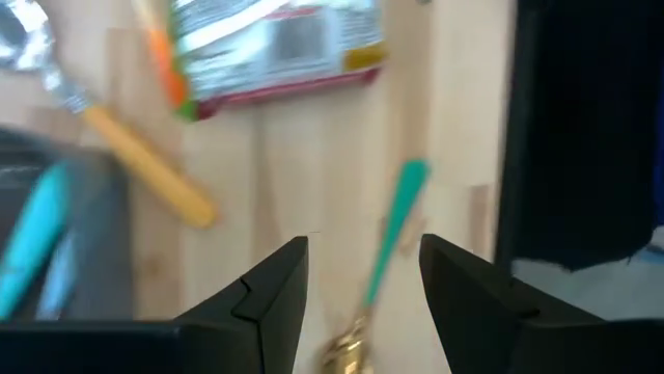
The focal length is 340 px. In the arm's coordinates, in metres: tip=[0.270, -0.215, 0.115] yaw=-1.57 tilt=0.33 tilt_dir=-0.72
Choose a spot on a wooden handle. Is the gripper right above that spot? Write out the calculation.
Wooden handle: pixel (146, 167)
Going straight down, the gripper lands at: (310, 198)
Offset right in the image ≈ -0.102 m
Offset up in the image ≈ 0.023 m
Image right, in the arm's axes = (cos(yaw), sin(yaw)) = (cos(-1.57), sin(-1.57)) = (0.001, -1.000)
Image up, in the arm's axes = (-sin(yaw), cos(yaw)) = (1.000, 0.001)
Move = offset right · image right + offset up · image up = -0.102 · (0.001, -1.000) + 0.023 · (1.000, 0.001) = (0.023, 0.102) m
Goal = tip + move = (0.270, -0.215) + (0.023, 0.102) = (0.293, -0.113) m
Length of the move = √(0.023² + 0.102²) = 0.105 m
Lined up (within 0.02 m)? 0.105 ≥ 0.02, so no
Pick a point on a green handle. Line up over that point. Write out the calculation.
Green handle: pixel (386, 241)
Going straight down, the gripper lands at: (310, 198)
Offset right in the image ≈ 0.057 m
Offset up in the image ≈ -0.034 m
Image right, in the arm's axes = (cos(yaw), sin(yaw)) = (cos(-1.57), sin(-1.57)) = (0.001, -1.000)
Image up, in the arm's axes = (-sin(yaw), cos(yaw)) = (1.000, 0.001)
Move = offset right · image right + offset up · image up = 0.057 · (0.001, -1.000) + (-0.034) · (1.000, 0.001) = (-0.034, -0.057) m
Goal = tip + move = (0.270, -0.215) + (-0.034, -0.057) = (0.236, -0.272) m
Length of the move = √((-0.034)² + (-0.057)²) = 0.066 m
Lined up to begin with (within 0.02 m)? 0.066 ≥ 0.02, so no
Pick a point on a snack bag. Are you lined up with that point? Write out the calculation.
Snack bag: pixel (275, 43)
Going straight down, the gripper lands at: (310, 198)
Offset right in the image ≈ -0.024 m
Offset up in the image ≈ 0.087 m
Image right, in the arm's axes = (cos(yaw), sin(yaw)) = (cos(-1.57), sin(-1.57)) = (0.001, -1.000)
Image up, in the arm's axes = (-sin(yaw), cos(yaw)) = (1.000, 0.001)
Move = offset right · image right + offset up · image up = -0.024 · (0.001, -1.000) + 0.087 · (1.000, 0.001) = (0.087, 0.024) m
Goal = tip + move = (0.270, -0.215) + (0.087, 0.024) = (0.357, -0.191) m
Length of the move = √(0.087² + 0.024²) = 0.090 m
Lined up (within 0.02 m)? 0.090 ≥ 0.02, so no
